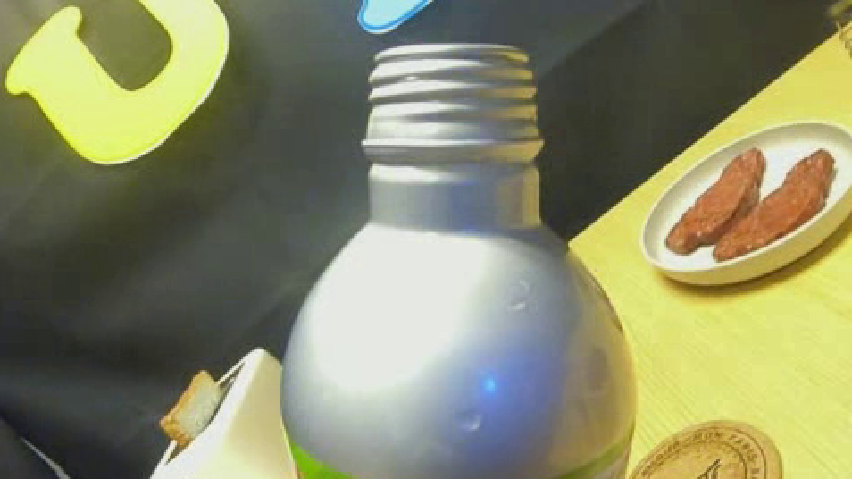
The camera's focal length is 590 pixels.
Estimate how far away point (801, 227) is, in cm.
35.7
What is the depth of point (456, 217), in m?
0.086
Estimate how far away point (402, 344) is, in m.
0.081
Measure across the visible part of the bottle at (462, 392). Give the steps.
True size ≈ 5.6 cm
Edge pixels: (287, 433), (627, 354)
Size in the image = √((627 − 287)² + (433 − 354)²) = 349 px
